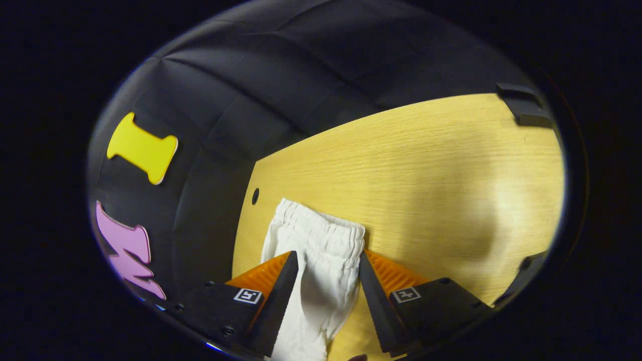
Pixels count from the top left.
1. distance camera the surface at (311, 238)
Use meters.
about 0.164 m
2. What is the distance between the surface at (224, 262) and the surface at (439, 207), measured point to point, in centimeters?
about 66.9 cm
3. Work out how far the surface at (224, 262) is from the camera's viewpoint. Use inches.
about 18.3 in
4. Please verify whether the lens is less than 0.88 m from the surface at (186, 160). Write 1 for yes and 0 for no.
1
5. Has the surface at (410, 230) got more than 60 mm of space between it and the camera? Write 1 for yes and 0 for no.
1
